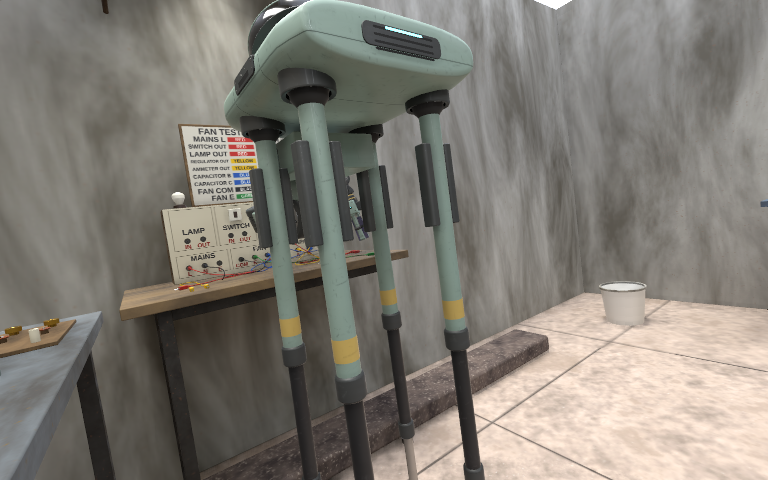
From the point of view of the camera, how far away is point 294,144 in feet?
1.85

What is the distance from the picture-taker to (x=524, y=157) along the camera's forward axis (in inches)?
117.11

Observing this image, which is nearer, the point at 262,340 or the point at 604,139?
the point at 262,340

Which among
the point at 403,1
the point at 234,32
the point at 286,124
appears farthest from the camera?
the point at 403,1

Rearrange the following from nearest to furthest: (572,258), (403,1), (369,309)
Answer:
(369,309) → (403,1) → (572,258)

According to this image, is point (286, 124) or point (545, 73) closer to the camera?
point (286, 124)

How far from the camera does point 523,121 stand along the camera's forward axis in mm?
2979

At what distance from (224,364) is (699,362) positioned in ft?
7.96

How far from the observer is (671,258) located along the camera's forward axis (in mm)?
2879

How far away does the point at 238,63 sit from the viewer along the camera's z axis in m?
1.68

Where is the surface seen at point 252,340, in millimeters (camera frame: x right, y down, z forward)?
(-622, 475, 1681)

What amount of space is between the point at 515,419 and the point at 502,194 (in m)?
1.69

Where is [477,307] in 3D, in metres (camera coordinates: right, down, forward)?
(0.682, 0.492, 2.593)

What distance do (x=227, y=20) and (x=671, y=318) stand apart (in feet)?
10.92

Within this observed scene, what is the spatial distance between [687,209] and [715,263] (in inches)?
17.42

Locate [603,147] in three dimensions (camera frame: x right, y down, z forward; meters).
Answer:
(1.953, -0.823, 3.164)

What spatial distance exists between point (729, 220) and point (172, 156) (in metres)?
3.56

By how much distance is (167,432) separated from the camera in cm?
147.7

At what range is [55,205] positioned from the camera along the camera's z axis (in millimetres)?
1296

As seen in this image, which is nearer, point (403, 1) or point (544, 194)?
point (403, 1)

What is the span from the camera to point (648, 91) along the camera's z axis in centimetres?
284.3

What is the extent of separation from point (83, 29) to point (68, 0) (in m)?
0.10

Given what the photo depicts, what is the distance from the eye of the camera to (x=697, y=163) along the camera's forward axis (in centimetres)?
266.5
